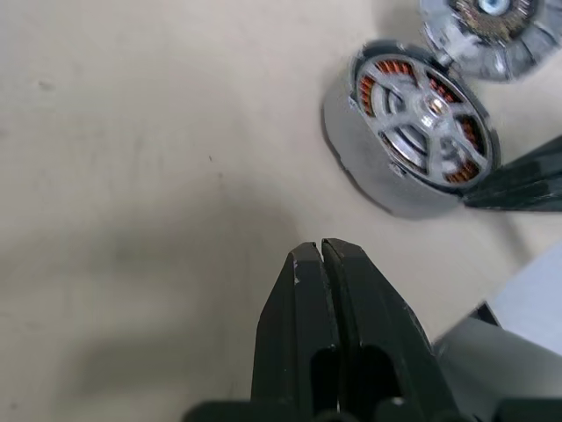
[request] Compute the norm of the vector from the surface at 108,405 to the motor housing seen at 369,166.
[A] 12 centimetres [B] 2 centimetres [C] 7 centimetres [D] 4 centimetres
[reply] A
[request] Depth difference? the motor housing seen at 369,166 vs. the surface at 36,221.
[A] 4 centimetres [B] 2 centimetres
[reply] A
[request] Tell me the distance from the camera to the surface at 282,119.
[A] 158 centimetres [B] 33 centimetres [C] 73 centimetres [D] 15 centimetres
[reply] D
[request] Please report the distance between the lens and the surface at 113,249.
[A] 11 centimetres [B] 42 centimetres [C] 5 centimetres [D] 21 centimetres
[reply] A
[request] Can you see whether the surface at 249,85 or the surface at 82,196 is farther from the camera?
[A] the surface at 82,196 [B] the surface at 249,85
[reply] B
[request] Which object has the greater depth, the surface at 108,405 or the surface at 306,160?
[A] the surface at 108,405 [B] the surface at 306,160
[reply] B
